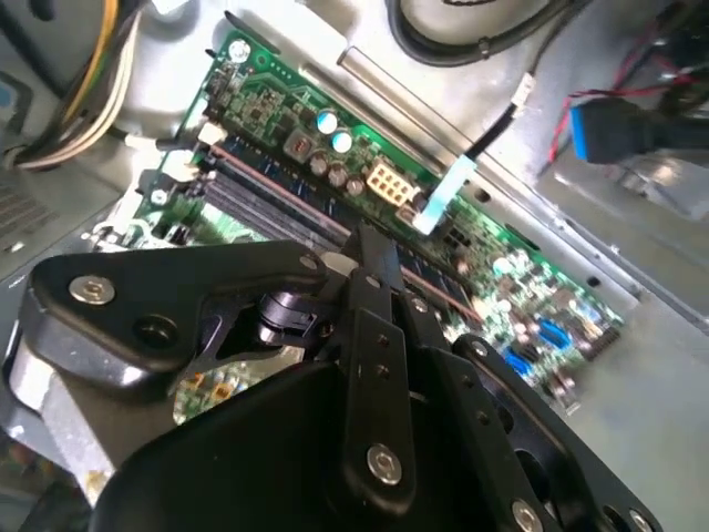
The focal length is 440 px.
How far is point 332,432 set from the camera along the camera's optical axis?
70 millimetres

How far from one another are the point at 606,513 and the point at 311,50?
178mm

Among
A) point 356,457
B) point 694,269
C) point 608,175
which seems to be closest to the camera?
point 356,457

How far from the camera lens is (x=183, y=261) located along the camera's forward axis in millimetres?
89

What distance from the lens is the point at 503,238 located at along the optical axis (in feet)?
0.704

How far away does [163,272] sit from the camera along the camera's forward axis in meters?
0.083

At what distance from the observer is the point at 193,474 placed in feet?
0.185

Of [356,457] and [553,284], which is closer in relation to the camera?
[356,457]

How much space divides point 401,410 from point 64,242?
149 millimetres

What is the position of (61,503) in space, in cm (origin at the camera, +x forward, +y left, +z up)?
(20.2, 13.6, -11.1)

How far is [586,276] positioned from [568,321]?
2.7cm

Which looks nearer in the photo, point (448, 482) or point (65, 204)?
point (448, 482)

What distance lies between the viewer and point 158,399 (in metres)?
0.069

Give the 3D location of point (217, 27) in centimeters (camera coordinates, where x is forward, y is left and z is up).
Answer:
(17.6, 5.5, 9.7)

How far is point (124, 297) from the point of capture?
72 mm

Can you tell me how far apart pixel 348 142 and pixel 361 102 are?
2.3 cm

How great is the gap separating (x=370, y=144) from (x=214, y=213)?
78mm

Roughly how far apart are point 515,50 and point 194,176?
147mm

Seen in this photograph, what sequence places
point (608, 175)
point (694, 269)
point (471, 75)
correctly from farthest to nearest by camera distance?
point (471, 75)
point (608, 175)
point (694, 269)

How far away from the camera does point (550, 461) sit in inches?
3.60

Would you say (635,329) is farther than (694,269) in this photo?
Yes

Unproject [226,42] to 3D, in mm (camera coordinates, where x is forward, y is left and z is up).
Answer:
(171, 50, 87)

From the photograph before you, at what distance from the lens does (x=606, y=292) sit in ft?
0.787
